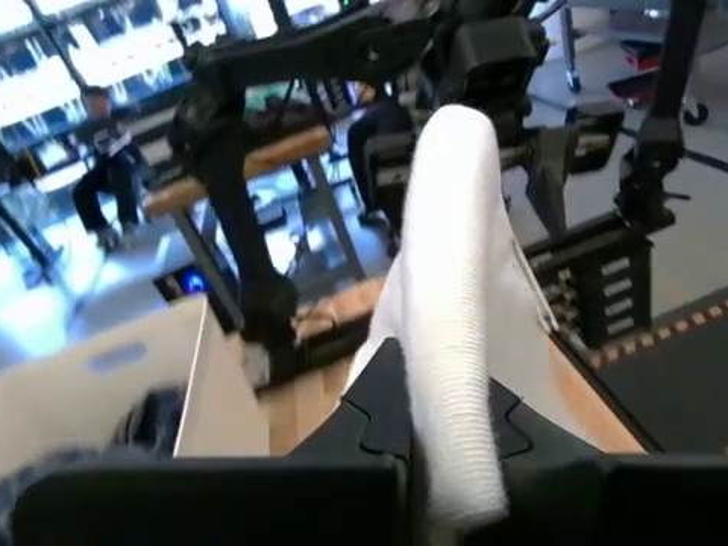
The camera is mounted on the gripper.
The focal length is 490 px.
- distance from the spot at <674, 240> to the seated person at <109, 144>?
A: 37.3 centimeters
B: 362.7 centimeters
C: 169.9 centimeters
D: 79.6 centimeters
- B
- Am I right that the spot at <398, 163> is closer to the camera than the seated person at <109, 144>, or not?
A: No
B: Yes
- B
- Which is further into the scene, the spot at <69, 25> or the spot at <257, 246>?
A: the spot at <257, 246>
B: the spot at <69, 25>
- B
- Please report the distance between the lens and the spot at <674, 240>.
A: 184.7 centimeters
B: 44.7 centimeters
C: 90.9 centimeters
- A
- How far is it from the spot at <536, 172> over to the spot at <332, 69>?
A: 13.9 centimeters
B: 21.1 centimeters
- B
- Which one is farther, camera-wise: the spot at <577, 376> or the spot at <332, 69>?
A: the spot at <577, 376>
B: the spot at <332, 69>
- A
